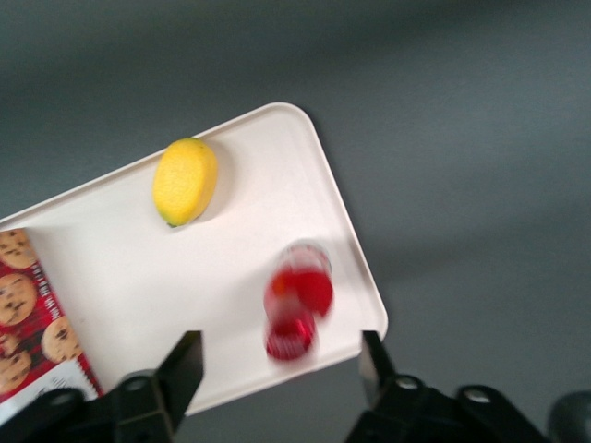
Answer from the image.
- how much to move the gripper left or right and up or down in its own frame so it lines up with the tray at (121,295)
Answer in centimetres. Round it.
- Left: 18 cm / down: 5 cm
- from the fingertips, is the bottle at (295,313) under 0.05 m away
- No
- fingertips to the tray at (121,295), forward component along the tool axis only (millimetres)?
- ~208 mm
